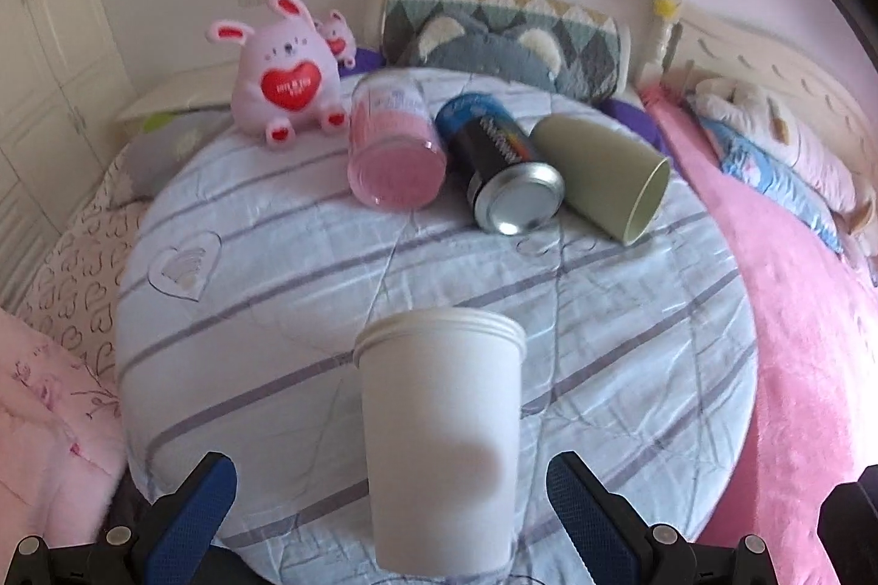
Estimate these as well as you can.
**Question:** If I put my fingers on the left side of the pink bunny toy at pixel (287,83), from the camera's view, are they between the pink bunny toy and the white paper cup?
**Answer:** No.

**Question:** If two balls were rolled at equal speed straight from the camera, one to the white paper cup and one to the pink bunny toy, which object would be hit later, the white paper cup or the pink bunny toy?
**Answer:** The pink bunny toy.

**Question:** Making a collage where they overlap and the real depth order is kept, which of the white paper cup or the pink bunny toy goes in front?
**Answer:** The white paper cup.

**Question:** Interpolating halfway from the pink bunny toy toward the white paper cup, is the new point to the left or right of where you started?
**Answer:** Right.

